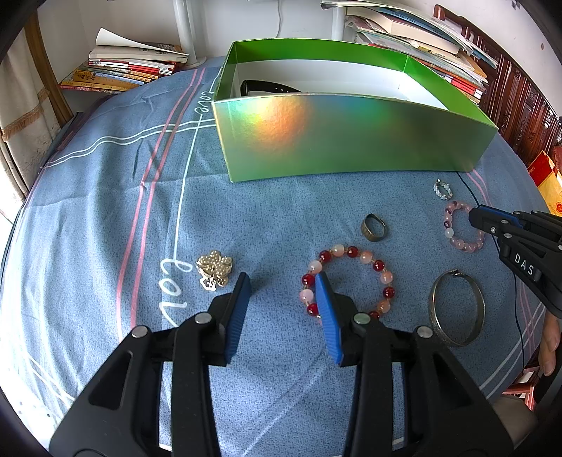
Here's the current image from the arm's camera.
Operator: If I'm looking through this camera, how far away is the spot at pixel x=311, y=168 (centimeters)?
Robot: The spot at pixel x=311, y=168 sits about 16.6cm away.
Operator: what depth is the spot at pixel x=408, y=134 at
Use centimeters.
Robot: Estimated at 13.8cm.
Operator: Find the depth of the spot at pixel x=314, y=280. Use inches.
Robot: Looks like 4.9in.
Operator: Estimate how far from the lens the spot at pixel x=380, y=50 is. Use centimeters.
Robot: Roughly 22.4cm.
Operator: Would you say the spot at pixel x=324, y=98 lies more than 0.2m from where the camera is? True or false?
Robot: false
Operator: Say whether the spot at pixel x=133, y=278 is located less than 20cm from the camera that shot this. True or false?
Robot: true
